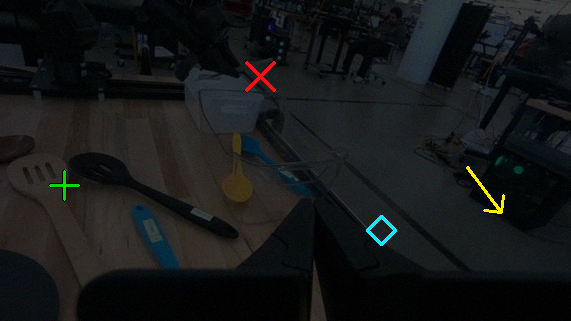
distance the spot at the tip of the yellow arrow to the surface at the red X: 3.40 m.
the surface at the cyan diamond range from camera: 1.86 m.
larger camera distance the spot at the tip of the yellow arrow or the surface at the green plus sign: The spot at the tip of the yellow arrow.
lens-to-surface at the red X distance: 4.37 m.
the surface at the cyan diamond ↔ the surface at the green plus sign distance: 1.78 m.
